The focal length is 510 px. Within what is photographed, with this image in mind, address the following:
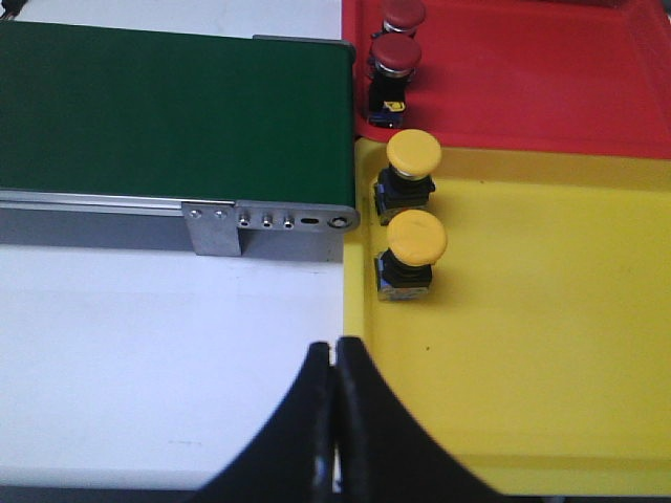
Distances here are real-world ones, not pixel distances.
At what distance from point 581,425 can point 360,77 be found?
0.321m

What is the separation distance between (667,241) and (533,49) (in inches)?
8.89

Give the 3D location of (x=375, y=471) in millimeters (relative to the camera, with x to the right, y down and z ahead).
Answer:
(6, 30, 66)

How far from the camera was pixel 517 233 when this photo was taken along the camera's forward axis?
0.411 metres

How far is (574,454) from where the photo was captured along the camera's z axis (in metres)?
0.329

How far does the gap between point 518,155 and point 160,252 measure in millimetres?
289

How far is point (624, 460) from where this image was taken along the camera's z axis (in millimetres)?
329

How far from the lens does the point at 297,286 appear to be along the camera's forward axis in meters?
0.379

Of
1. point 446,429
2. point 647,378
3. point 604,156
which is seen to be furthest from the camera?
point 604,156

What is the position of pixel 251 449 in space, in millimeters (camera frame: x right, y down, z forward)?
(-11, 29, 73)

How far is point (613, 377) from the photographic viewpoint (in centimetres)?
35.6

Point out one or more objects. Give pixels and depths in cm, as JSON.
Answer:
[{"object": "red tray", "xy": [524, 74], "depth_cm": 50.0}, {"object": "yellow tray", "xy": [545, 346], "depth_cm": 36.5}]

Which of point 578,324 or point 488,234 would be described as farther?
point 488,234

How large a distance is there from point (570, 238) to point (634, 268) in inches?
2.01

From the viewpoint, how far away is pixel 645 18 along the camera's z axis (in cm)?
52.2

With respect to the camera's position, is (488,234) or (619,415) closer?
(619,415)

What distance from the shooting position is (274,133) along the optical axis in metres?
0.358

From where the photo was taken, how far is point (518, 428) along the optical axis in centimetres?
33.5
